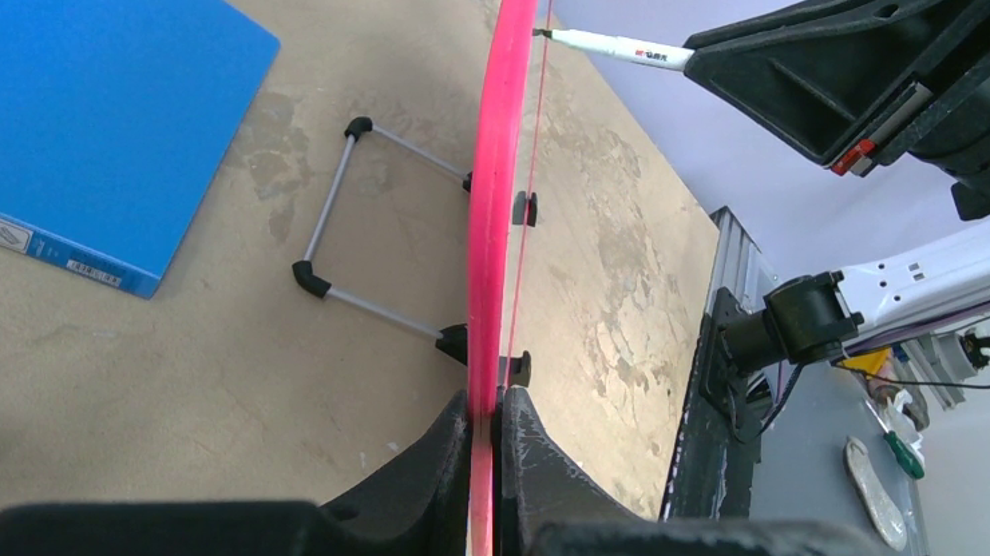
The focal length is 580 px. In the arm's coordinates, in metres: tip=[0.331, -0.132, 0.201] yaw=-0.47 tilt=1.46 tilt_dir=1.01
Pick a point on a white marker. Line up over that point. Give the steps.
White marker: at (656, 55)
Spot straight below the gripper: (247, 530)
Gap right in the image ~ 0.058 m
Gap up in the image ~ 0.174 m
Image right, in the arm's axes = (cos(yaw), sin(yaw)) = (cos(-0.47), sin(-0.47)) = (0.892, -0.453)
Image up, in the arm's axes = (-sin(yaw), cos(yaw)) = (0.453, 0.892)
Move = gap right * image right + gap up * image up = 0.058 * (0.892, -0.453) + 0.174 * (0.453, 0.892) = (0.131, 0.129) m
Goal = tip + move = (0.331, -0.132) + (0.131, 0.129) = (0.462, -0.003) m
Distance to move = sqrt(0.131**2 + 0.129**2) = 0.184 m
Lined up already (within 0.02 m)? 0.184 >= 0.02, so no
